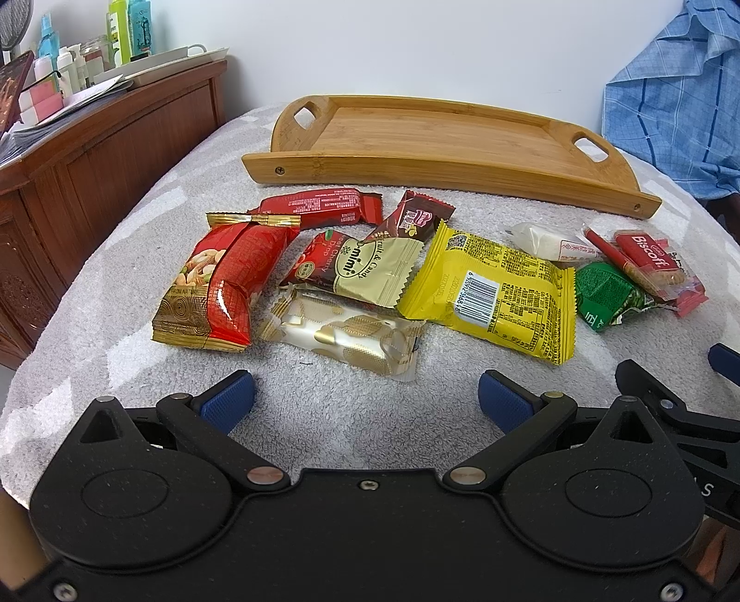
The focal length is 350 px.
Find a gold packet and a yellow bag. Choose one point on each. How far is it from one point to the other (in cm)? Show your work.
Gold packet: at (358, 337), depth ≈ 15.3 cm
Yellow bag: at (502, 295), depth ≈ 16.6 cm
Gap across the image ≈ 7.5 cm
Depth gap = 16.6 - 15.3 = 1.3 cm
Total distance = sqrt(gap across the image^2 + depth gap^2) = sqrt(7.5^2 + 1.3^2) = 7.6 cm
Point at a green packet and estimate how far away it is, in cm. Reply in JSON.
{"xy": [605, 293], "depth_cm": 15.9}
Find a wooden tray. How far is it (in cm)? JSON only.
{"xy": [391, 141], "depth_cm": 32.4}
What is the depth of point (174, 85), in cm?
37.2
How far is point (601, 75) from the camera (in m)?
0.523
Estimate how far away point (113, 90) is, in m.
0.292
